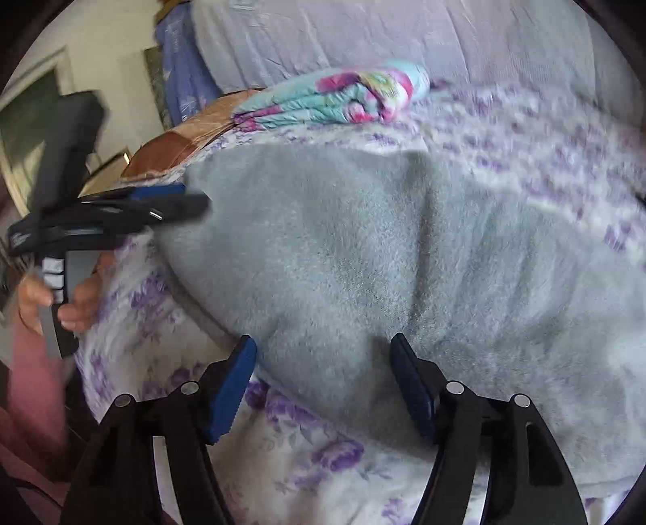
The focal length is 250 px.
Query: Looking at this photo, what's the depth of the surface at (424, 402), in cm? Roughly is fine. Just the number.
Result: 7
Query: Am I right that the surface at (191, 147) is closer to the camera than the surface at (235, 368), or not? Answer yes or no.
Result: No
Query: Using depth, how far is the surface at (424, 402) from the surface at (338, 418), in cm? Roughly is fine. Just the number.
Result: 4
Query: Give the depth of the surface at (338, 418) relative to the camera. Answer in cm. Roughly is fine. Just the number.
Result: 10
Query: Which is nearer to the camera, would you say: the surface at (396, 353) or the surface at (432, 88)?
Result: surface at (396, 353)
